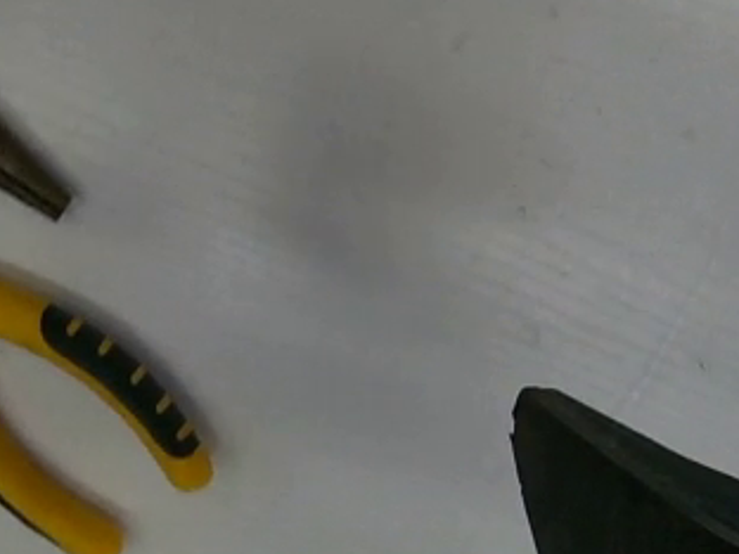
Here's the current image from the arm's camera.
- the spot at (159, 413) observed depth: 22.7 centimeters
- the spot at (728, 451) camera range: 24.5 centimeters
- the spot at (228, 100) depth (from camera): 21.3 centimeters
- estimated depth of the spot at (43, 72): 21.0 centimeters
